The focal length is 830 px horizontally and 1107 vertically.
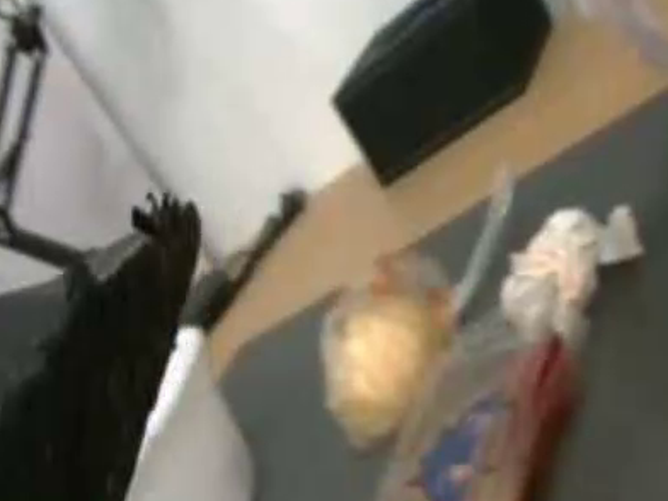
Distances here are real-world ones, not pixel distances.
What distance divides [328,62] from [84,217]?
0.48 m

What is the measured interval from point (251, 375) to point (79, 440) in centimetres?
74.3

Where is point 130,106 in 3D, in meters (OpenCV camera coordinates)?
(-0.282, -0.154, 1.237)

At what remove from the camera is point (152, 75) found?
1.19 metres

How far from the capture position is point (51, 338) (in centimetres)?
9.4

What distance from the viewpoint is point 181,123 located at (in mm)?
1208

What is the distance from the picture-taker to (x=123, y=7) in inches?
45.36

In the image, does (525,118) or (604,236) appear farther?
(525,118)

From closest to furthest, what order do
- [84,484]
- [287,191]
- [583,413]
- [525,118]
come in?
1. [84,484]
2. [583,413]
3. [525,118]
4. [287,191]

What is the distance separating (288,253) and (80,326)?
93.4cm

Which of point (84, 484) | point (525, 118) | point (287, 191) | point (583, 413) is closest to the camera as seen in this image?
point (84, 484)

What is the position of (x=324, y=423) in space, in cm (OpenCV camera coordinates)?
(-0.5, 9.9, 64.2)

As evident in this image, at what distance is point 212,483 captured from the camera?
588mm

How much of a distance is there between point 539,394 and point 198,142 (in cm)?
87.5

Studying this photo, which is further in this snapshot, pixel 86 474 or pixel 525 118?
pixel 525 118

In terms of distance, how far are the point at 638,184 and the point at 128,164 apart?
863 mm

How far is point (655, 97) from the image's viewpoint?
1.884 feet

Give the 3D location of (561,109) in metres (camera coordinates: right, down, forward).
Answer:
(0.197, -0.091, 0.696)

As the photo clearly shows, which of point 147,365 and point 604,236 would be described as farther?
point 604,236

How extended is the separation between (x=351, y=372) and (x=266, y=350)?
31.9 cm

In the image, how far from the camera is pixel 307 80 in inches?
42.13

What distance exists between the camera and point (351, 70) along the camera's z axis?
0.94m

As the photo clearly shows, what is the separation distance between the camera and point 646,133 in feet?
1.81
